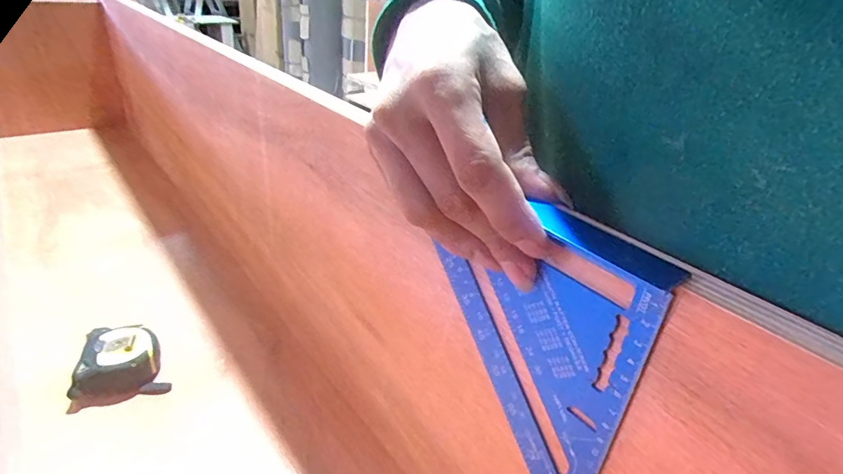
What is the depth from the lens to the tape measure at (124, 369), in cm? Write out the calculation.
Opposite edges: (68, 389), (171, 389)
Physical size across the view ≈ 10.2 cm
Size in the image = 171 − 68 = 103 px
Focal length ≈ 480 px
Distance from the camera = focal length × physical size / size in the image = 480 × 10.2 / 103 = 47.5 cm
